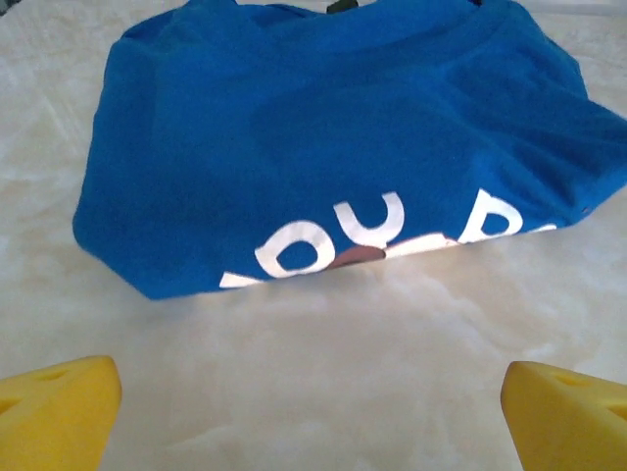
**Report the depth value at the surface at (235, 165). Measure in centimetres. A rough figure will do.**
15

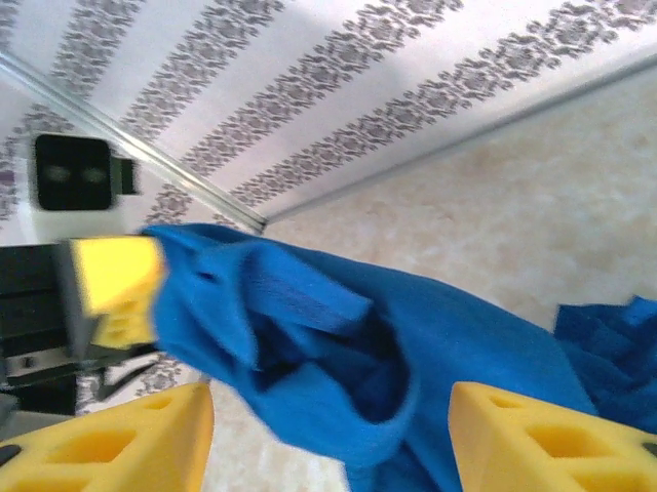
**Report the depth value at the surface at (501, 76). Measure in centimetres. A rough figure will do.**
53

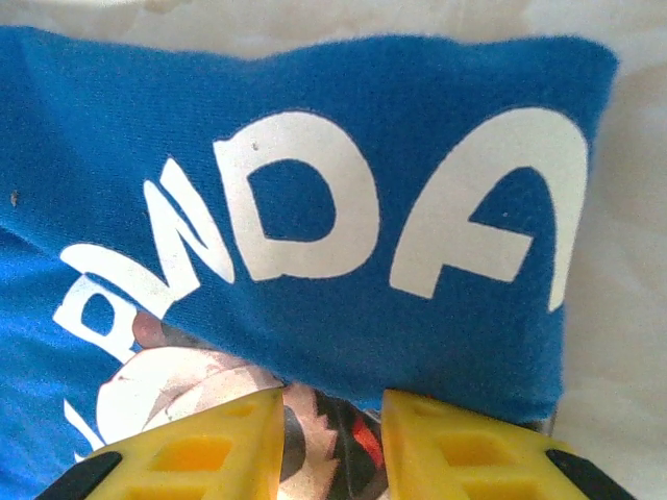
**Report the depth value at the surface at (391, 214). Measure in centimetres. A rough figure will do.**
8

